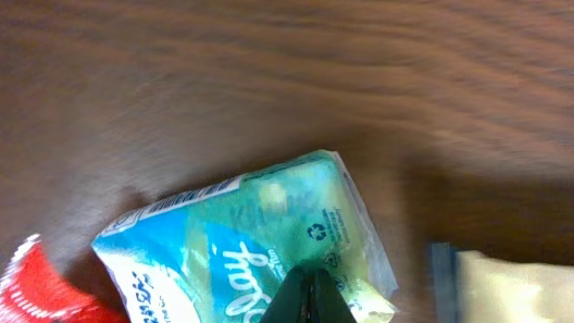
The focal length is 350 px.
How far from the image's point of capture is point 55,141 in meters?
0.136

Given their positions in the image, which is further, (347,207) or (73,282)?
(73,282)

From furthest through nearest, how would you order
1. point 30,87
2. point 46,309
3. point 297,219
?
point 30,87, point 46,309, point 297,219

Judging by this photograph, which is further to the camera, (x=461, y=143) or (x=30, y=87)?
(x=30, y=87)

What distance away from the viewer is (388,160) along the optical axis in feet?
0.347

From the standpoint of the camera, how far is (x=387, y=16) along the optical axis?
100 mm

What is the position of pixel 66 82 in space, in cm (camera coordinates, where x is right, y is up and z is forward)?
(-7.9, 2.9, 13.1)

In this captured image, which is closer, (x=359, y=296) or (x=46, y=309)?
(x=359, y=296)

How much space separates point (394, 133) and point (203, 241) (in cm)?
6.2

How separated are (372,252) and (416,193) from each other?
0.023m

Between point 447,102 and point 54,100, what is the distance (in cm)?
13.6

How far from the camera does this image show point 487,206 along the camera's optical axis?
10.0cm

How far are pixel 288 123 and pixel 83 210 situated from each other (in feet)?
0.286

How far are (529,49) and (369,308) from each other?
0.082 metres

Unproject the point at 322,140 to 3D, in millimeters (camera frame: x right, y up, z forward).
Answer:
(11, 6, 110)

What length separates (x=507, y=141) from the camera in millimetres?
96

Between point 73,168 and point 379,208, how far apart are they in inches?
4.45

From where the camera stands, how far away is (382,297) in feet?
0.300

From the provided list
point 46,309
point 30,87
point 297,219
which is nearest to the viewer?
point 297,219

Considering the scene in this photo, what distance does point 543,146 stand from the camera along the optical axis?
0.094 meters

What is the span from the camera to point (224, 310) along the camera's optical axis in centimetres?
9.3

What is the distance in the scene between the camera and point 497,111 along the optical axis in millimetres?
96

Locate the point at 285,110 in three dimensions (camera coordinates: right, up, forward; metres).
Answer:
(0.000, 0.016, 0.112)
